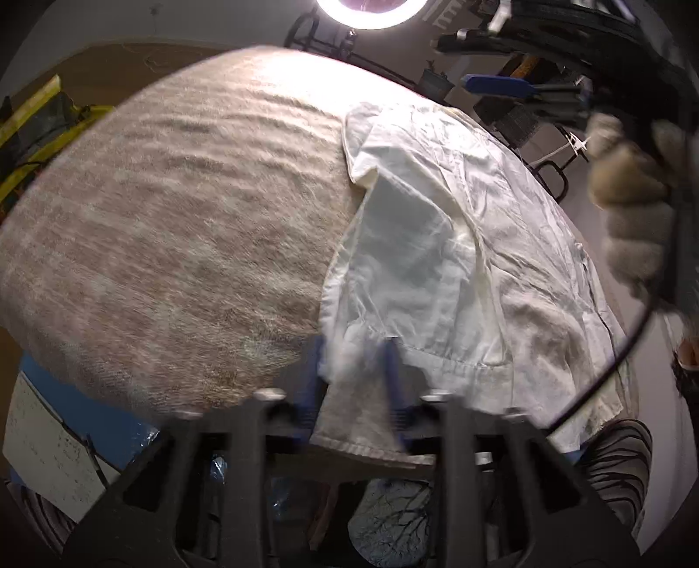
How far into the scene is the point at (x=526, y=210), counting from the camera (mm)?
~327 mm
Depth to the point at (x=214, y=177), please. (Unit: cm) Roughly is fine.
~15 cm
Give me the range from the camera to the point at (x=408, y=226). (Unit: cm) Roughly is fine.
~18 cm
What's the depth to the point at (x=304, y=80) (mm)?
~302 mm
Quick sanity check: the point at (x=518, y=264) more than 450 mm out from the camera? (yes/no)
No
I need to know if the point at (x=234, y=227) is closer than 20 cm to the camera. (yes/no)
Yes
